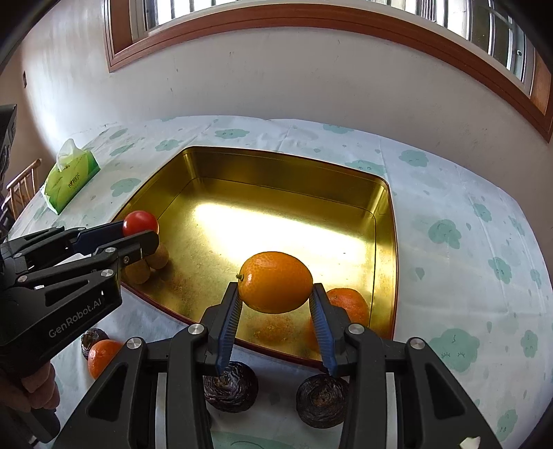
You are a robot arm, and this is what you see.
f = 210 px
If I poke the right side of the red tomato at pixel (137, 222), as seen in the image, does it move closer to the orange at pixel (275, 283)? no
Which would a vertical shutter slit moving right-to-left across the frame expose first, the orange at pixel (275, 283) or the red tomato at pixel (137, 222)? the orange
